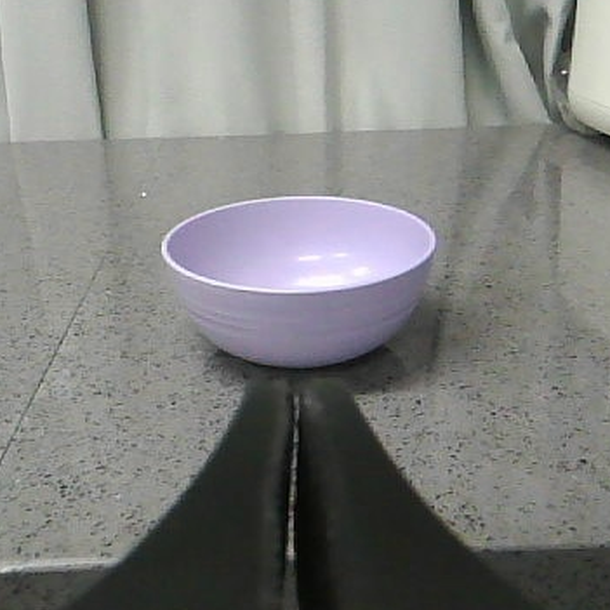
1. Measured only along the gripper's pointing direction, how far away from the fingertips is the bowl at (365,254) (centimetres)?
roughly 33.0 centimetres
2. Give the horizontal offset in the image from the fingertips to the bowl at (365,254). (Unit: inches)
1.6 inches to the right
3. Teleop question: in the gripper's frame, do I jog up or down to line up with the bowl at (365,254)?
down
